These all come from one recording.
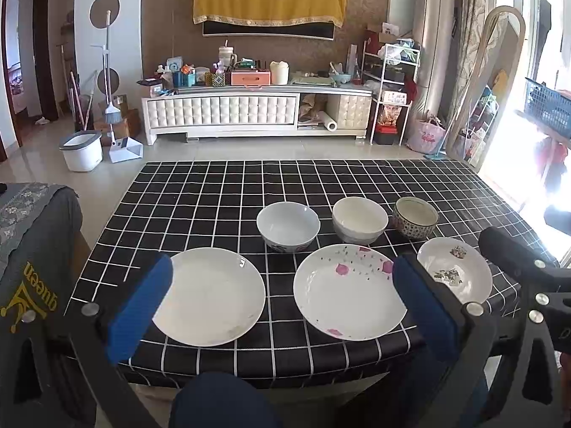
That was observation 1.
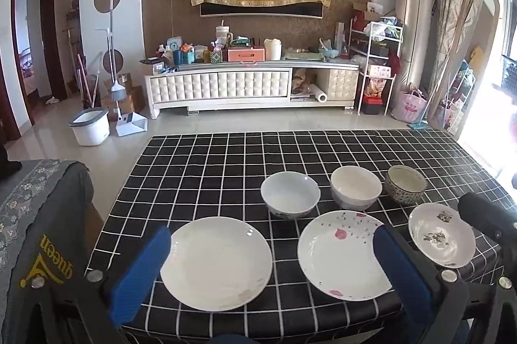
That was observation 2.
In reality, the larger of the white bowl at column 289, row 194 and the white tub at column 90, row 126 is the white tub.
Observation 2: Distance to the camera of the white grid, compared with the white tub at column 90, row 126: closer.
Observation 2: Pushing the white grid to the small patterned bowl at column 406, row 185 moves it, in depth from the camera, farther
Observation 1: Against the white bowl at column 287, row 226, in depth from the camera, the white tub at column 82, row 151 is farther.
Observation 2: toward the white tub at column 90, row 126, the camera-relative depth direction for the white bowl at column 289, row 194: farther
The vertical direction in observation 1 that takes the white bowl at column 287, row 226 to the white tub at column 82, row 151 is up.
